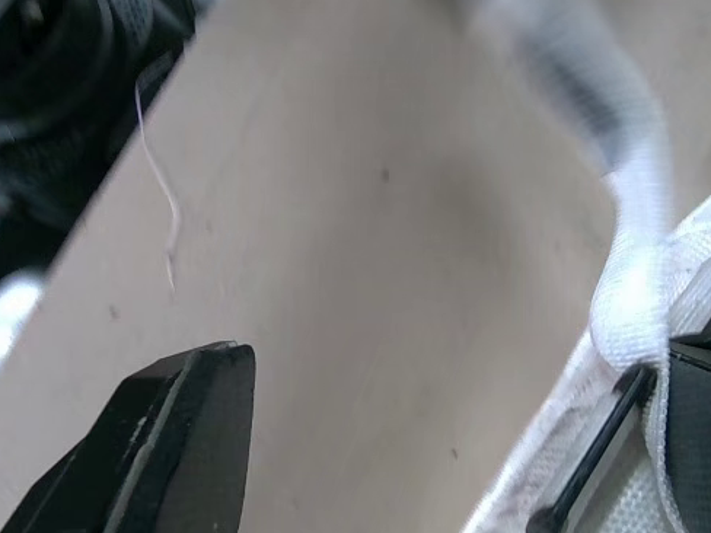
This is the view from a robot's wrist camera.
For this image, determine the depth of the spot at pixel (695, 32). 0.158m.
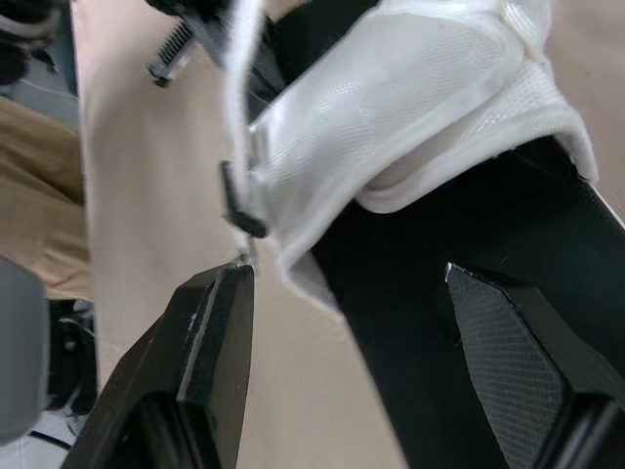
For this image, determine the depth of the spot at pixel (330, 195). 0.109m.
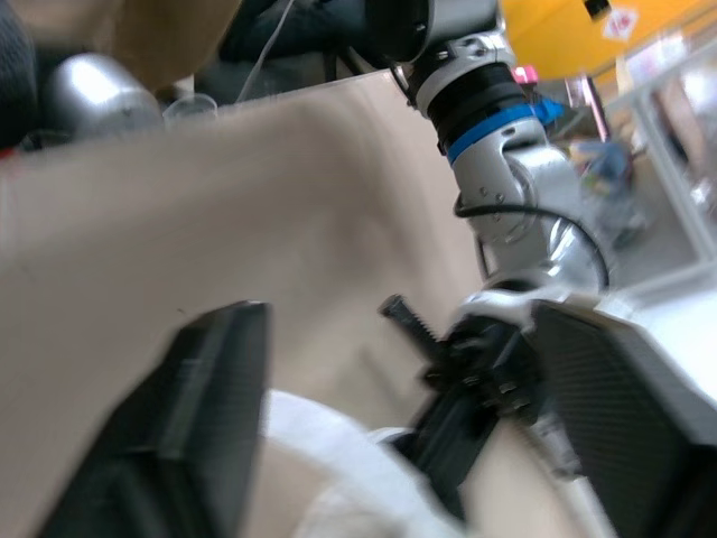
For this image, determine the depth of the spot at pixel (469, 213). 0.260m.
